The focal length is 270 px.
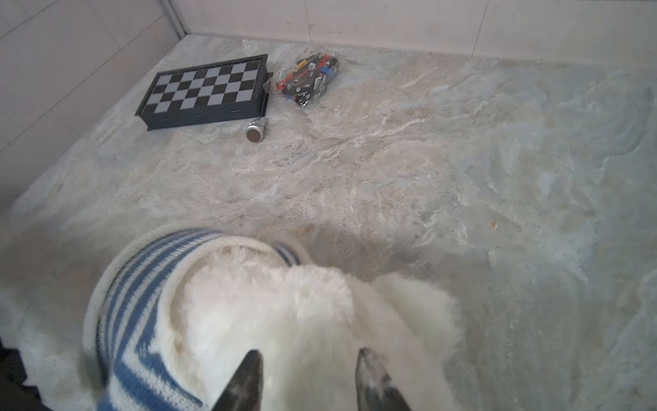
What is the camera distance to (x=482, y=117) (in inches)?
16.79

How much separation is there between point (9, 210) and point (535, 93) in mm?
913

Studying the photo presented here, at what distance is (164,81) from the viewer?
536 millimetres

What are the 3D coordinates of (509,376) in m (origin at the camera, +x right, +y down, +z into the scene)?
(0.163, 0.145, 0.263)

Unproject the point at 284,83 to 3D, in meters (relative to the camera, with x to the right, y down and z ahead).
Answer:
(-0.086, -0.210, 0.503)

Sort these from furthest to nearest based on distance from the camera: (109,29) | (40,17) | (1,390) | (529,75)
1. (109,29)
2. (40,17)
3. (529,75)
4. (1,390)

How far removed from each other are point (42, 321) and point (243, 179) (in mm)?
327

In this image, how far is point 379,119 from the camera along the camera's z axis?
1.481ft

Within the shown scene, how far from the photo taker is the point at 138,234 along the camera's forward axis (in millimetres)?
395

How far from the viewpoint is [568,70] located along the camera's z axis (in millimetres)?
455

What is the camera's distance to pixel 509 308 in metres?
0.292

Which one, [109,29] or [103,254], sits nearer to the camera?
[103,254]

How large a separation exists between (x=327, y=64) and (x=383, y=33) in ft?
0.483

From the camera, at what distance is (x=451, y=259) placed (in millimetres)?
323

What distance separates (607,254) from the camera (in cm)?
30.9

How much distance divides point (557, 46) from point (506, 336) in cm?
43.9

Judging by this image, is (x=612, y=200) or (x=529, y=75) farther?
(x=529, y=75)

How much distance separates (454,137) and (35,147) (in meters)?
0.810

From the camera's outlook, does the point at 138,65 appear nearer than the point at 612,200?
No

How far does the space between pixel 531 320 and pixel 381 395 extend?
28.5cm

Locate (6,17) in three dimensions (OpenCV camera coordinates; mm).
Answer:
(-590, -325, 456)

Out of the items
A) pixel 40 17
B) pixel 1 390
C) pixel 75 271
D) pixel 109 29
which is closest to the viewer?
pixel 1 390

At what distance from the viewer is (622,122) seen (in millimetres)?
393
